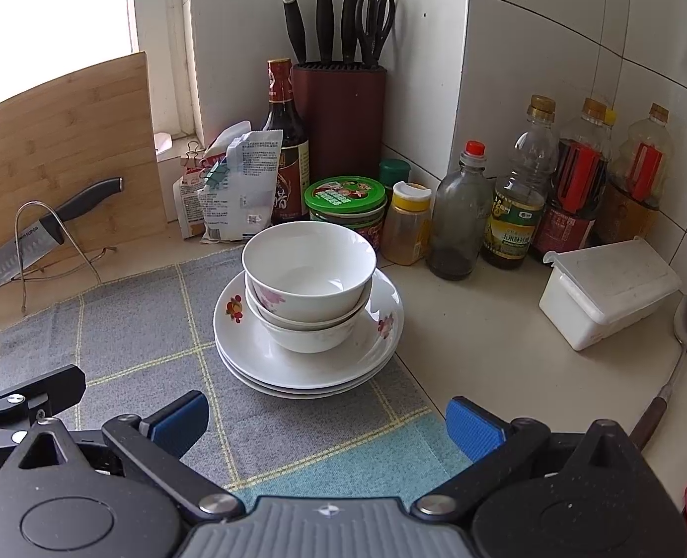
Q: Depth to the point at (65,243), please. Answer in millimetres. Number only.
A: 386
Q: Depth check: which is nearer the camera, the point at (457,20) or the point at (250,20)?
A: point at (457,20)
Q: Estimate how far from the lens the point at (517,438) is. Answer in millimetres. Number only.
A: 79
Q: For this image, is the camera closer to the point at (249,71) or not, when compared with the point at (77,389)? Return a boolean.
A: false
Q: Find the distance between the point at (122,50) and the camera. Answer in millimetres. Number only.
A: 488
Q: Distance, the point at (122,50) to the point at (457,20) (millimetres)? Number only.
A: 562
